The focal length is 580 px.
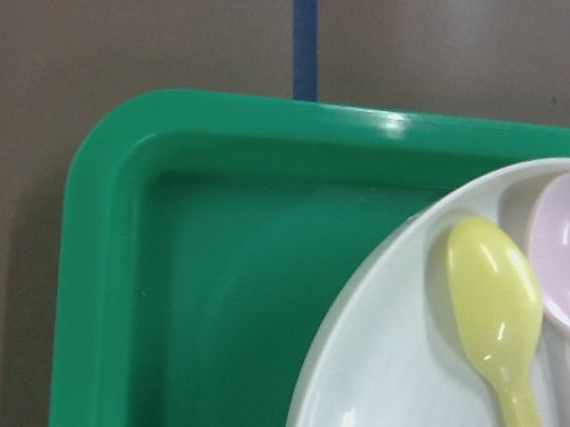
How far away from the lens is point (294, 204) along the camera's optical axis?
9.06 inches

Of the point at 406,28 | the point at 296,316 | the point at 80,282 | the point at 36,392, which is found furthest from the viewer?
the point at 406,28

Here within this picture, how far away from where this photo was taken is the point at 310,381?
16.0 centimetres

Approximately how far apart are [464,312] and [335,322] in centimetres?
4.1

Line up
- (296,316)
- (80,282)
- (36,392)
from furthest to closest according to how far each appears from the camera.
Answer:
(296,316)
(36,392)
(80,282)

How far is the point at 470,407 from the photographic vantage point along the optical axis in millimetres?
181

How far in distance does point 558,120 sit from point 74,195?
217 millimetres

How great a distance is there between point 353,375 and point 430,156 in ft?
0.293

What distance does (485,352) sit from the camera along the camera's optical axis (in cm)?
17.9

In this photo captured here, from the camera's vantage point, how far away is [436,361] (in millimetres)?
179

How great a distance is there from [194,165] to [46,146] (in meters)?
0.053

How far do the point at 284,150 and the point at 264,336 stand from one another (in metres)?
0.073

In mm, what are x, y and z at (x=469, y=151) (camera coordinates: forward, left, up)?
(217, -67, 23)

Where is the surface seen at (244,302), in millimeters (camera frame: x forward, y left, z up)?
(222, 16, -34)

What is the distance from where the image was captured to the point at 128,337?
20.7 cm

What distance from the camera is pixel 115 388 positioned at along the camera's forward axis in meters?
0.201

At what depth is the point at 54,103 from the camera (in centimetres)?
20.3

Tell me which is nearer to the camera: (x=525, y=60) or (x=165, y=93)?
(x=165, y=93)

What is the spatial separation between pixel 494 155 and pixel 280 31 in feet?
0.312

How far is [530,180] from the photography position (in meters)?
0.188

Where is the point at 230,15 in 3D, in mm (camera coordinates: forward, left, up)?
(225, 21, 78)

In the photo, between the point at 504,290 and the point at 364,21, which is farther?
the point at 364,21
